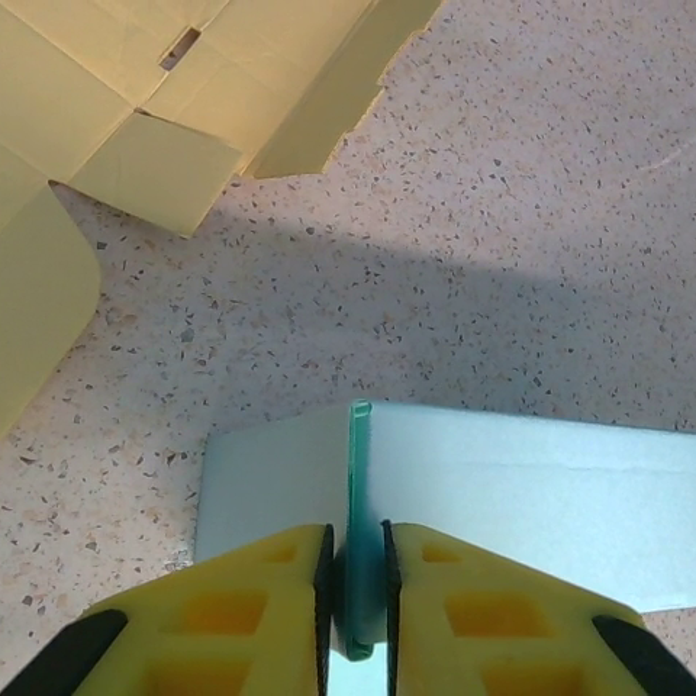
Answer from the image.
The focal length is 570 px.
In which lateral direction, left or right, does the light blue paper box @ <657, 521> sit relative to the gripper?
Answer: right
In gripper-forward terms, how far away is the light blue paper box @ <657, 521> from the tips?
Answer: ~0.030 m
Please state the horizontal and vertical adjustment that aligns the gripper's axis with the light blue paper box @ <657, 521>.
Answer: right 0.068 m and down 0.021 m
